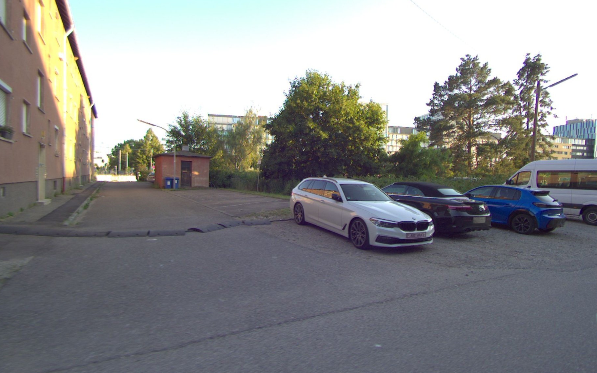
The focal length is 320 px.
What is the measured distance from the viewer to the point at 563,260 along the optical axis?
672 cm

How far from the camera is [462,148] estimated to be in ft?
131

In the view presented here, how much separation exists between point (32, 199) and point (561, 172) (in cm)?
2158

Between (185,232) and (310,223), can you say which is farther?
(310,223)

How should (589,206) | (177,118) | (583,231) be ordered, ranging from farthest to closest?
1. (177,118)
2. (589,206)
3. (583,231)

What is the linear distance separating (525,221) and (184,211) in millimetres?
11254

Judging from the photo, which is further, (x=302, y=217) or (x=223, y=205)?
(x=223, y=205)

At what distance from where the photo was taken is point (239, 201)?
15.2 meters

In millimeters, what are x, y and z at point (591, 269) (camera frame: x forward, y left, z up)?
(6154, -5608, -1523)

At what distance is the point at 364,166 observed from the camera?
1118 inches

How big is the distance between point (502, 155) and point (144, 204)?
43.1m

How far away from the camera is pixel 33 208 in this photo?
10690 mm

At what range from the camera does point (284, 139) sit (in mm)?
28240

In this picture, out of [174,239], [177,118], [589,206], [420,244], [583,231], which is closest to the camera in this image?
[174,239]

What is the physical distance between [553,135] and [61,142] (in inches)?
2173

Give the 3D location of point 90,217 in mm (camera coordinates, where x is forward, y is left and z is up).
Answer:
(10204, 6565, -932)

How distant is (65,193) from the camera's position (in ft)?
58.6

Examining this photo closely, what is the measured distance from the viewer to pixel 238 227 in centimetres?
870

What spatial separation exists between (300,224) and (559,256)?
20.5 feet

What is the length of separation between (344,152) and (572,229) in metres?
17.2

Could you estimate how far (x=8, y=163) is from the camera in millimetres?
9012

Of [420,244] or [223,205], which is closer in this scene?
[420,244]

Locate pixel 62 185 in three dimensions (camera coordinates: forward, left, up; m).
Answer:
(18.29, 13.34, 0.05)
